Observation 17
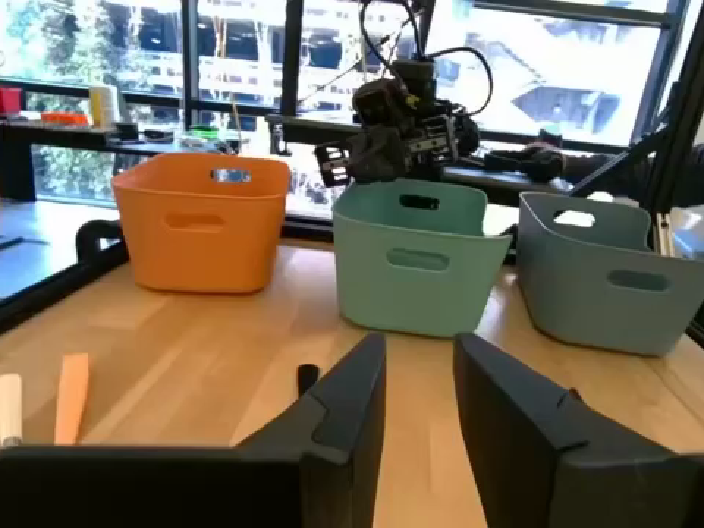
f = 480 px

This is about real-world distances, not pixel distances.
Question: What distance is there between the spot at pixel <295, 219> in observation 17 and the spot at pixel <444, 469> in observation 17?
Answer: Roughly 56.5 centimeters.

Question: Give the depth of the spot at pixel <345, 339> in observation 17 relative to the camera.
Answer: Roughly 49.1 centimeters.

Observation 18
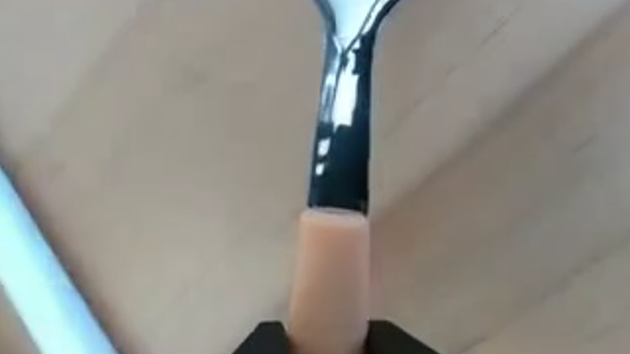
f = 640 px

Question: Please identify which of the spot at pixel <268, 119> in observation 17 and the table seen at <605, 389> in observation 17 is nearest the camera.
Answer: The table seen at <605, 389> in observation 17.

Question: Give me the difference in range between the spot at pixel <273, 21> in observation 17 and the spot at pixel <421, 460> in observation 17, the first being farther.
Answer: Roughly 258.0 centimeters.

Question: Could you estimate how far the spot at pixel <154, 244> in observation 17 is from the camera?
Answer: Roughly 52.9 centimeters.

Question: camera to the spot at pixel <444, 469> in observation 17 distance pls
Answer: Roughly 33.1 centimeters.

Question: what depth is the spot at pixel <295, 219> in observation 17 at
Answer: Roughly 82.5 centimeters.

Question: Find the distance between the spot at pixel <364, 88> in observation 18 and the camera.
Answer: Roughly 10.8 centimeters.

